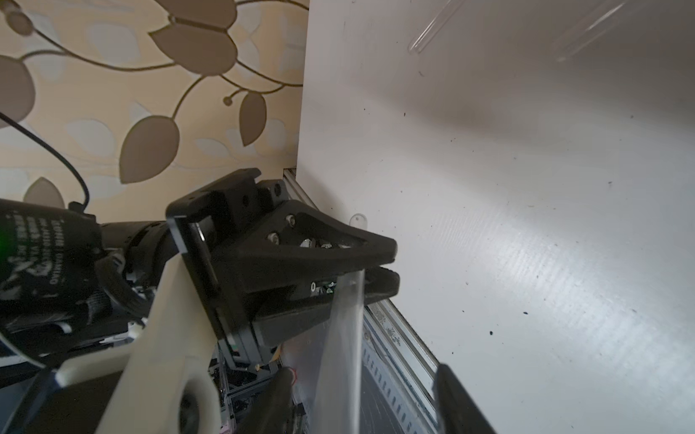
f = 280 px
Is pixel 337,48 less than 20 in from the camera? Yes.
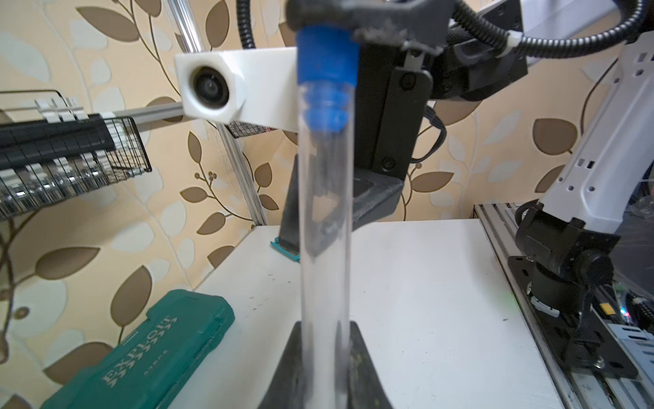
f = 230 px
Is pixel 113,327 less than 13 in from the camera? No.
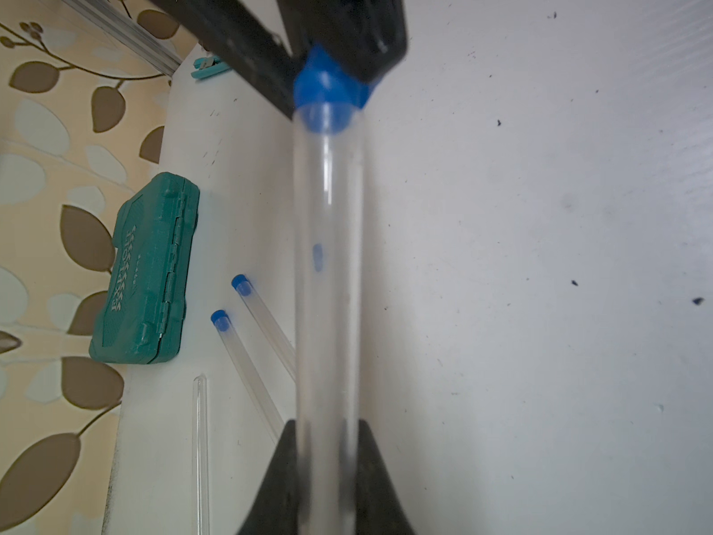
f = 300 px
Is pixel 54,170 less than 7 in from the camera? No.
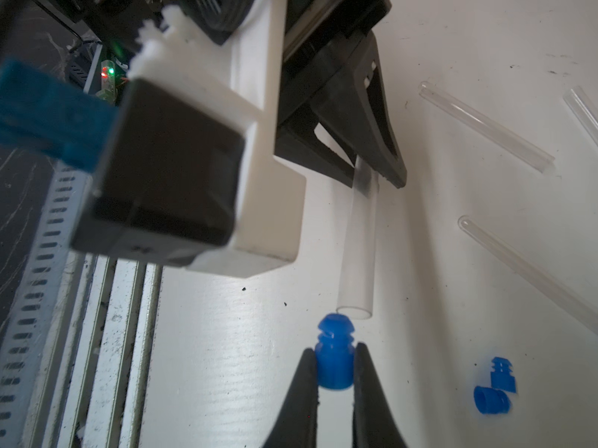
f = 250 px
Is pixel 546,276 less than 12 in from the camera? Yes.
